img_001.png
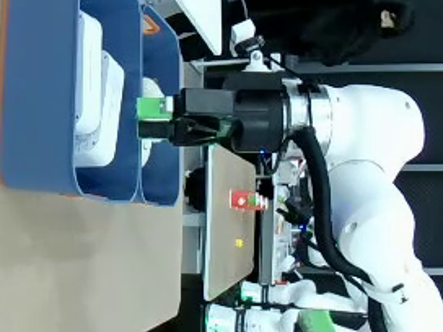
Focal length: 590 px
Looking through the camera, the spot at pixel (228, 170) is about 251.2 cm away.
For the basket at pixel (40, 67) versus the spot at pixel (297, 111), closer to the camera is the basket at pixel (40, 67).
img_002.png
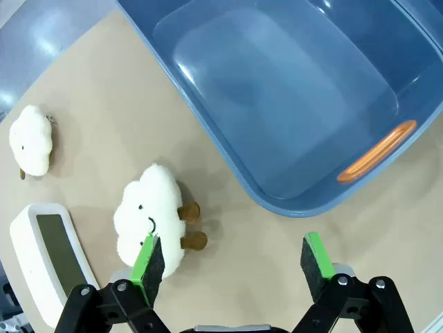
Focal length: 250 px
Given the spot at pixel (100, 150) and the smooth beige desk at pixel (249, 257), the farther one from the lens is the spot at pixel (100, 150).
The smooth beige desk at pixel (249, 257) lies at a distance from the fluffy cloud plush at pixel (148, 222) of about 9.9 cm.
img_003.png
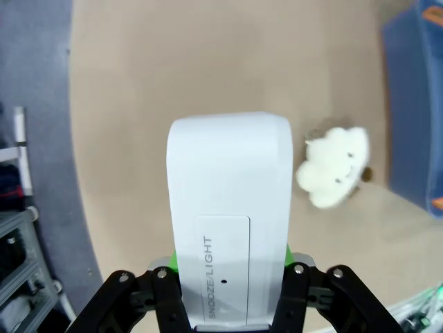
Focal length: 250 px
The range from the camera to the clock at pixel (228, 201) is 9.8 cm.
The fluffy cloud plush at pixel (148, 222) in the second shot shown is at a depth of 20.5 cm.
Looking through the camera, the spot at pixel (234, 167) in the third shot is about 9.4 cm away.
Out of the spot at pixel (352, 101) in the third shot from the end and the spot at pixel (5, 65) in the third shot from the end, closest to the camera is the spot at pixel (5, 65) in the third shot from the end.
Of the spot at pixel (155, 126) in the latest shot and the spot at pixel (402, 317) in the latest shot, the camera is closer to the spot at pixel (155, 126) in the latest shot.
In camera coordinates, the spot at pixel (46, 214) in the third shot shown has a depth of 111.5 cm.
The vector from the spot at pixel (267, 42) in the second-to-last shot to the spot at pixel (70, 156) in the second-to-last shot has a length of 26.7 cm.
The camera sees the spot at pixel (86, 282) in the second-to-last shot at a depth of 22.8 cm.
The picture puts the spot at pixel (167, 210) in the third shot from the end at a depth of 118.3 cm.
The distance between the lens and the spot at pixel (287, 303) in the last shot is 8.1 cm.
